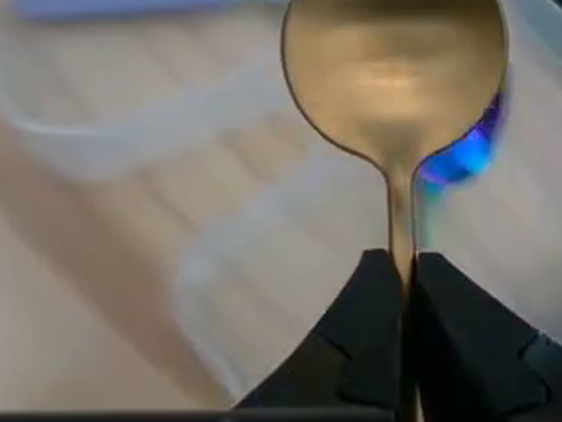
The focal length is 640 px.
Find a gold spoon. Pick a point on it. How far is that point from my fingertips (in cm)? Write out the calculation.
Where the fingertips would meet: pixel (415, 276), depth ≈ 10.9 cm
Gold spoon: pixel (393, 26), depth ≈ 11.3 cm
Forward = object depth − fingertip depth = 11.3 − 10.9 = 0.4 cm
Right of the fingertips ≈ -0.3 cm
Down from the fingertips ≈ -4.3 cm
Total distance = √(forward² + right² + down²) = √(0.4² + (-0.3)² + (-4.3)²) = 4.3 cm
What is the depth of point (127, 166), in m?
0.26
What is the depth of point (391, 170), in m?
0.11
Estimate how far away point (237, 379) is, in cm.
25.3
